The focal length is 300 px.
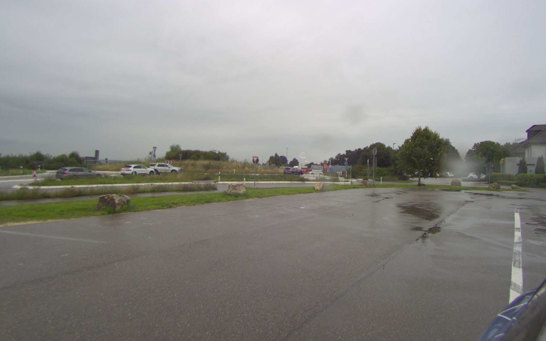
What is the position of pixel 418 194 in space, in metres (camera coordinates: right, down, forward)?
(7.37, 1.19, 15.60)

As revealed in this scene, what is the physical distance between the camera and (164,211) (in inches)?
332

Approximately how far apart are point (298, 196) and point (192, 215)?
20.1 feet

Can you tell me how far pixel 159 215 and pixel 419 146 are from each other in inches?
1044

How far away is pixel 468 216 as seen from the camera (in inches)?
363

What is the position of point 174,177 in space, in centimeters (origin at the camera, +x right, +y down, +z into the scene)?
(-1223, 76, 3726)

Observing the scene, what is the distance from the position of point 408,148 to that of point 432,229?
7568 millimetres

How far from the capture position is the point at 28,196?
17538mm

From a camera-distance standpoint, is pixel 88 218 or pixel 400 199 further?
pixel 400 199

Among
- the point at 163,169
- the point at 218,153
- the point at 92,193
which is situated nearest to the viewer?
the point at 92,193

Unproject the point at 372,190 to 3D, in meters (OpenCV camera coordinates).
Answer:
(5.75, 1.10, 17.60)

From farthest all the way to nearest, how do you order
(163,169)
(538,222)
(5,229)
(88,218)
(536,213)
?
(163,169), (536,213), (538,222), (88,218), (5,229)

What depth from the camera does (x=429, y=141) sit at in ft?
92.7

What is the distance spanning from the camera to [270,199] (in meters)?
11.7

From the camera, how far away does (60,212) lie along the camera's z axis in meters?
7.72

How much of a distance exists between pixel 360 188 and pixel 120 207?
14302mm

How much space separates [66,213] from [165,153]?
207 feet

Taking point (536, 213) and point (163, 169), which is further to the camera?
point (163, 169)

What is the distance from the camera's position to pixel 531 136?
187 ft

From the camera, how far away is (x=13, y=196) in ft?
56.2

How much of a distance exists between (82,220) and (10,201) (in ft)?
46.8

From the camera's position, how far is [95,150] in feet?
132

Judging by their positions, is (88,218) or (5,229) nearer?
(5,229)
